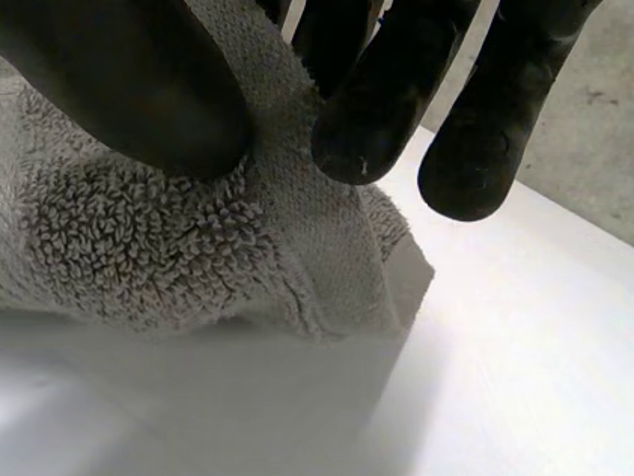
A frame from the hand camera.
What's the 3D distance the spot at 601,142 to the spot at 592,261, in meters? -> 0.170 meters
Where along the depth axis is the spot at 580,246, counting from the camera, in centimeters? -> 50.3 centimeters
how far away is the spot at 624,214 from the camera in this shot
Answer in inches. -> 23.6 inches
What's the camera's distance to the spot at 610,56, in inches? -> 22.2 inches
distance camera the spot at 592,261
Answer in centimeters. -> 47.4 centimeters
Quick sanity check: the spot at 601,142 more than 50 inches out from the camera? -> Nope
